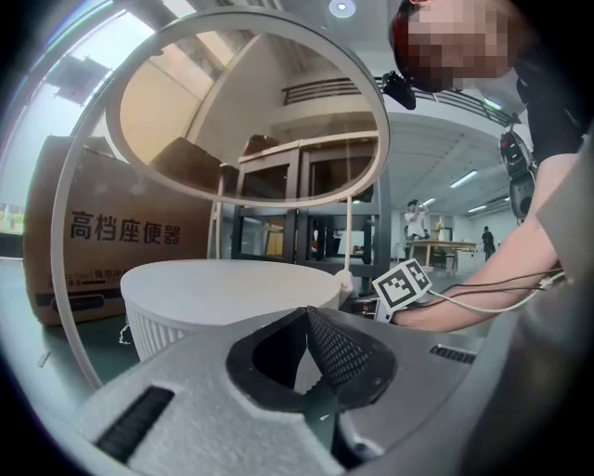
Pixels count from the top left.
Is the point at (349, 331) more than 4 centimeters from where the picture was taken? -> Yep
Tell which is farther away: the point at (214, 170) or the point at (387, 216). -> The point at (214, 170)
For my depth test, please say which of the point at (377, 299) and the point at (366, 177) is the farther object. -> The point at (366, 177)
